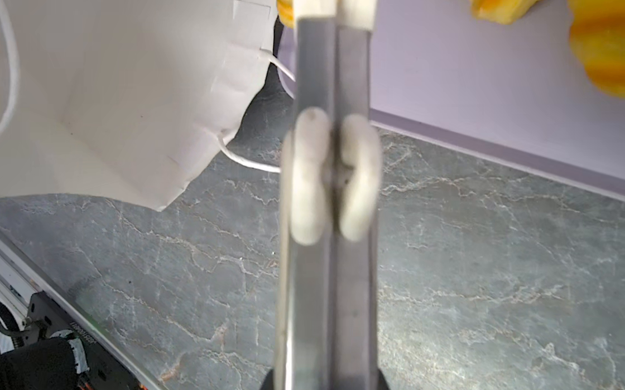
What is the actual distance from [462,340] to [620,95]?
0.156 metres

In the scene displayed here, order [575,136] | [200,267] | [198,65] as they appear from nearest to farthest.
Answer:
[575,136]
[198,65]
[200,267]

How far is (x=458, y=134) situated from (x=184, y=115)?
0.208m

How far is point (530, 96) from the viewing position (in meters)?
0.216

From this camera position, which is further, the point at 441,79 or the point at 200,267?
the point at 200,267

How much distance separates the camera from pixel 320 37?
0.225 ft

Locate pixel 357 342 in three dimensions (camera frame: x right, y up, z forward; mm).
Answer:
(8, -24, 68)

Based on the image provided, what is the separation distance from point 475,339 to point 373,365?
0.199m

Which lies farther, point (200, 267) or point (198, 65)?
point (200, 267)

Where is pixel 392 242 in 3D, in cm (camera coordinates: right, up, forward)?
(5.6, -3.0, 26.1)

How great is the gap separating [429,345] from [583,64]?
17.9 cm

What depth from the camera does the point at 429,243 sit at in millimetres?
249

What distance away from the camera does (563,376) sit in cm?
21.4

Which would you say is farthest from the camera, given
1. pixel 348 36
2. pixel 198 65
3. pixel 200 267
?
pixel 200 267

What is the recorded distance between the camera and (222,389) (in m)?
0.339

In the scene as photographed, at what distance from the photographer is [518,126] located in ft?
0.719

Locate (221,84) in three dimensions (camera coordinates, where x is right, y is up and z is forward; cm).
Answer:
(-7.3, 8.4, 30.0)

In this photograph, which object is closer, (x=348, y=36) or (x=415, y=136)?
(x=348, y=36)

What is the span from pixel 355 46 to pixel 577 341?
223 mm

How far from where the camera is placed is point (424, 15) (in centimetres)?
24.5

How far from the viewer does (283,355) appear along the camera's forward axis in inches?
2.63

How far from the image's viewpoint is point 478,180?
0.764 feet

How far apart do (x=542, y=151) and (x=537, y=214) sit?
0.113 feet
